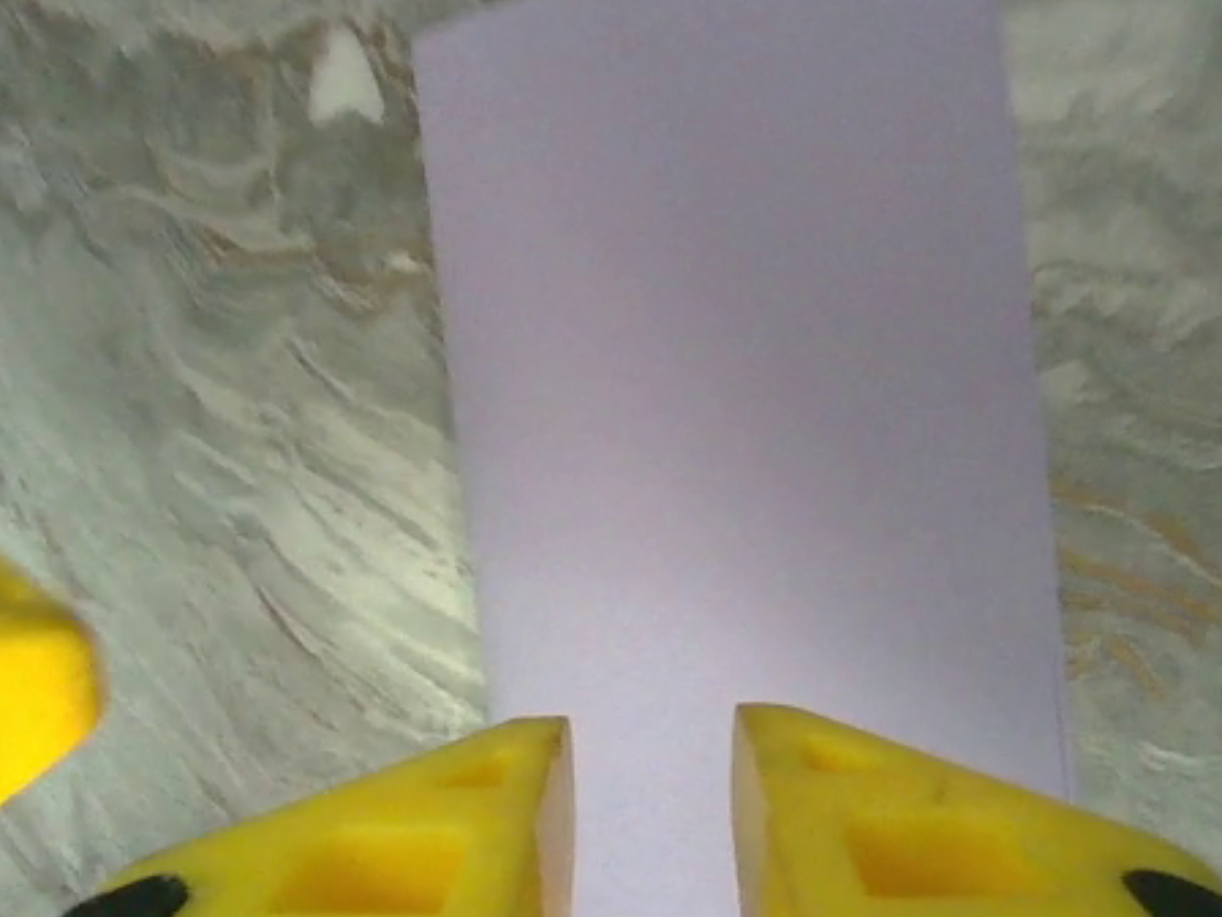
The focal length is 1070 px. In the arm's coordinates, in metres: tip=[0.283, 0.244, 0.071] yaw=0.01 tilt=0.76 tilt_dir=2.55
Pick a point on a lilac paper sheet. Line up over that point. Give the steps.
Lilac paper sheet: at (722, 156)
Spot straight below the gripper: (924, 611)
Offset right in the image ≈ -0.028 m
Offset up in the image ≈ 0.061 m
Image right, in the arm's axes = (cos(yaw), sin(yaw)) = (cos(0.01), sin(0.01)) = (1.000, 0.010)
Image up, in the arm's axes = (-sin(yaw), cos(yaw)) = (-0.010, 1.000)
Move = offset right * image right + offset up * image up = -0.028 * (1.000, 0.010) + 0.061 * (-0.010, 1.000) = (-0.029, 0.061) m
Goal = tip + move = (0.283, 0.244) + (-0.029, 0.061) = (0.254, 0.305) m
Distance to move = sqrt((-0.029)^2 + 0.061^2) = 0.068 m
Lined up before the move (within 0.02 m)? 0.068 >= 0.02, so no
